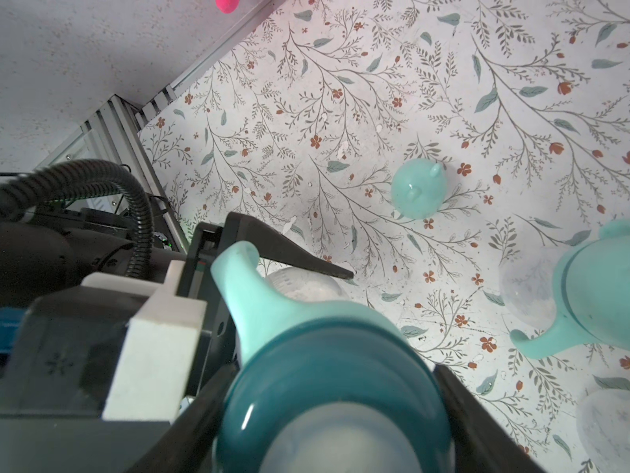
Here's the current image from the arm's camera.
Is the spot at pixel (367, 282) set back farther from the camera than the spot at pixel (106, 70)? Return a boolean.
false
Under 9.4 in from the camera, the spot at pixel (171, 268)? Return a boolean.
true
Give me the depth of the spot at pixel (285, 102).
16.4 in
